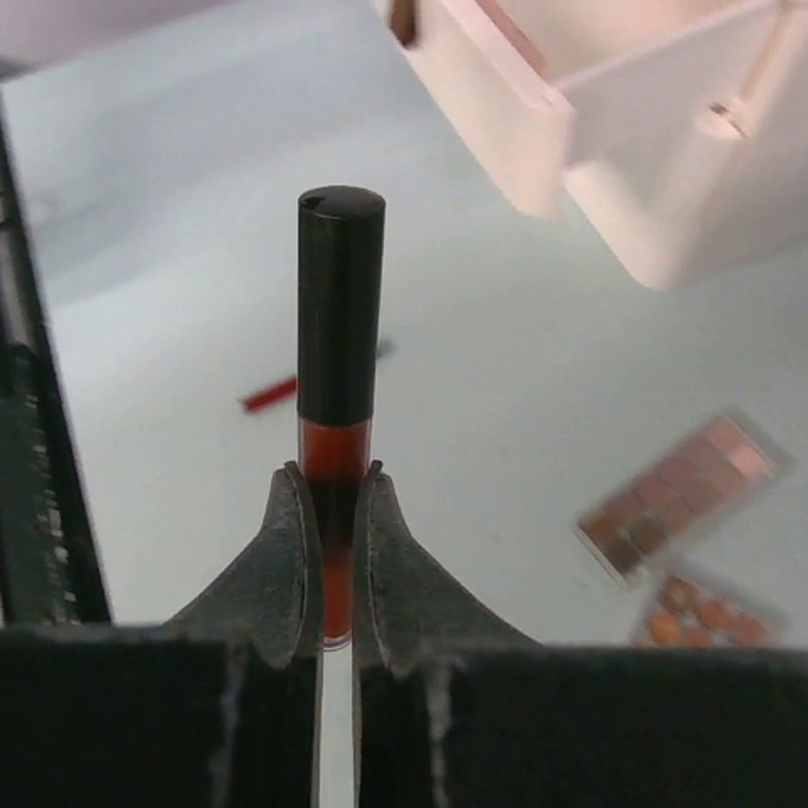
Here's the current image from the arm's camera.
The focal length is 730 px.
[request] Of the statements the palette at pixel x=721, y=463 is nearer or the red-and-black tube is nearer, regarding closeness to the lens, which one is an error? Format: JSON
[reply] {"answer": "the palette is nearer"}
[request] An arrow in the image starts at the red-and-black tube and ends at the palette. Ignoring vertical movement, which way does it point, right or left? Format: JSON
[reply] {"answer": "right"}
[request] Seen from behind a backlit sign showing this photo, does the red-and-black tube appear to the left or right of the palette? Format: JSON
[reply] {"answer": "right"}
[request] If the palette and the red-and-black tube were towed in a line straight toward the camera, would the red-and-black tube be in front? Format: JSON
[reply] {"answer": "yes"}
